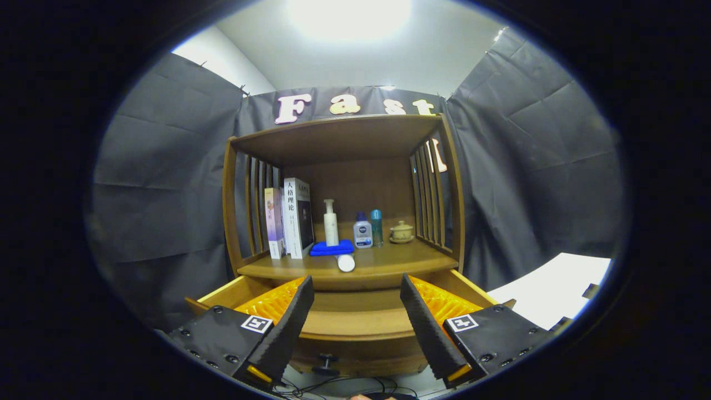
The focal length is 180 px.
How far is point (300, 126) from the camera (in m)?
0.37
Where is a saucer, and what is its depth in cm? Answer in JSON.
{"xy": [401, 241], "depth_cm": 60.0}
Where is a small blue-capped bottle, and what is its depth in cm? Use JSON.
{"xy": [362, 233], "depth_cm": 59.3}
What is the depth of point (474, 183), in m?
1.02
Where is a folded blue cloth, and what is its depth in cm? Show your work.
Location: (331, 248)
Edges: (310, 250), (353, 246)
Span in the image = √((353 - 310)² + (250 - 246)²) = 43 px
Physical span ≈ 13.2 cm
Distance = focal length · physical span / span in the image = 180 · 13.2 / 43 = 55.3 cm
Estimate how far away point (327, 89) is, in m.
1.18
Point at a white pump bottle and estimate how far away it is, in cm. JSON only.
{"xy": [330, 222], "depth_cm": 59.6}
